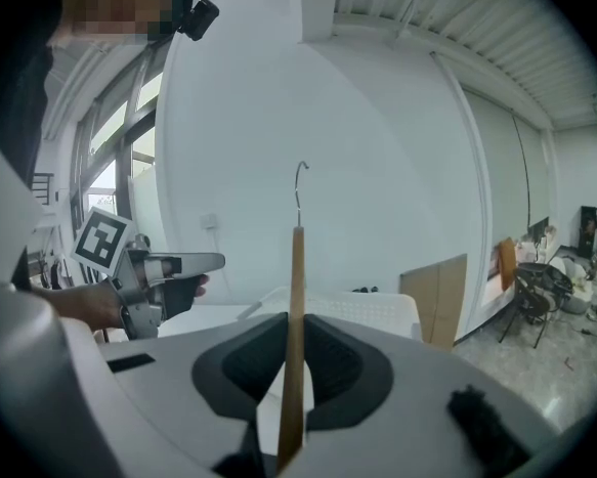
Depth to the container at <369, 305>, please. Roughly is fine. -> 33 cm
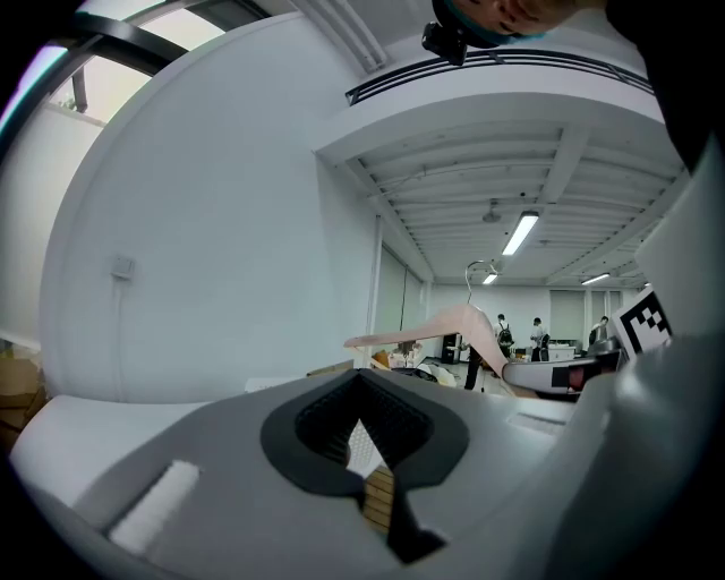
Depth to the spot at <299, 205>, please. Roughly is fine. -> 103 cm
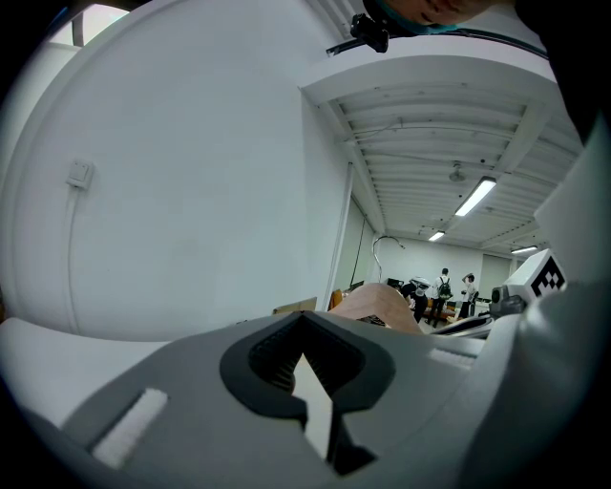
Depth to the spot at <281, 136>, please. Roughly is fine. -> 76 cm
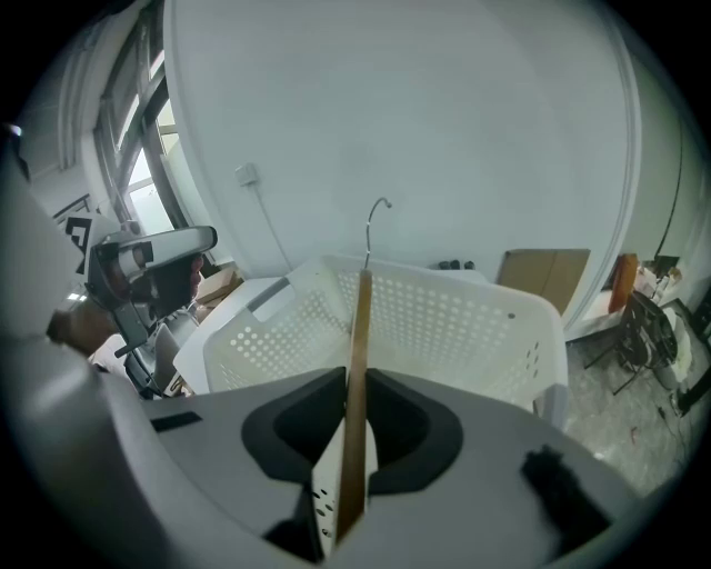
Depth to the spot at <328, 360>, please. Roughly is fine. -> 37 cm
